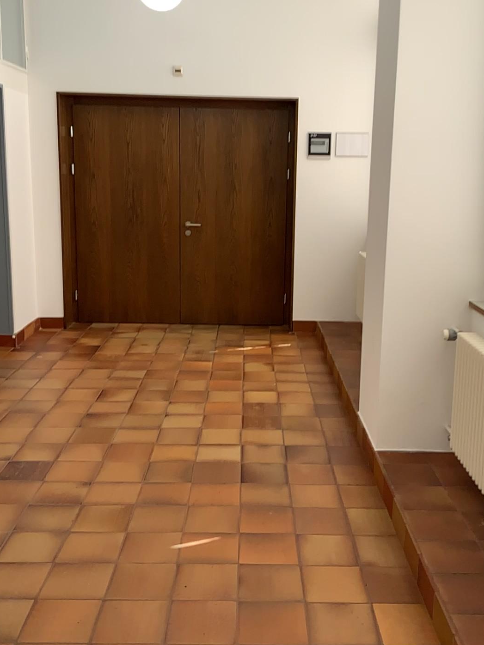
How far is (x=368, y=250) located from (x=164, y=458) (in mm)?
1585

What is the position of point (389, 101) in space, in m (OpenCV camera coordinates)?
(0.75, -1.12, 3.68)

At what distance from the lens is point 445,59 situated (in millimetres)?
3535

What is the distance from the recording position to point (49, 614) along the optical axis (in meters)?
2.70

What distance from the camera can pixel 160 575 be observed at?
9.68ft

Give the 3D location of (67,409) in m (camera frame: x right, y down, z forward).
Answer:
(-1.12, 0.56, 4.79)

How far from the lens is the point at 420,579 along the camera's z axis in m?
2.87

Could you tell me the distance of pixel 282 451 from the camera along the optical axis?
4.23m

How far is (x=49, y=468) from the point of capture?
3.90 meters

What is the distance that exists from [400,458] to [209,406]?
147cm

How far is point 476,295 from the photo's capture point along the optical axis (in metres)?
3.76

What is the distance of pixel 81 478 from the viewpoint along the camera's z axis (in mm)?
3790

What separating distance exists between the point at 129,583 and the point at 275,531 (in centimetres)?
72

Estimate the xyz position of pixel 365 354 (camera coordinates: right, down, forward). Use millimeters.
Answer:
(657, 169, 3919)

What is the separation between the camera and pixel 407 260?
3764mm
